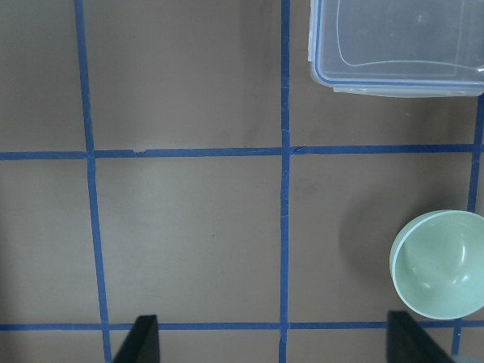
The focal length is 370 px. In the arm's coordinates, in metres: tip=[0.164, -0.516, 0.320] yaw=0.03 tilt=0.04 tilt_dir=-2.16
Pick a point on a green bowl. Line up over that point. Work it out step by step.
Green bowl: at (444, 255)
Going straight down, the gripper lands at: (258, 199)
Offset right in the image ≈ 0.242 m
Offset up in the image ≈ -0.075 m
Image right, in the arm's axes = (cos(yaw), sin(yaw)) = (cos(0.03), sin(0.03)) = (1.000, 0.030)
Image up, in the arm's axes = (-sin(yaw), cos(yaw)) = (-0.030, 1.000)
Move = offset right * image right + offset up * image up = 0.242 * (1.000, 0.030) + (-0.075) * (-0.030, 1.000) = (0.244, -0.068) m
New position = tip + move = (0.164, -0.516) + (0.244, -0.068) = (0.408, -0.584) m
Distance to move = sqrt(0.244^2 + (-0.068)^2) = 0.253 m
Lined up before the move (within 0.02 m)? 0.253 >= 0.02, so no
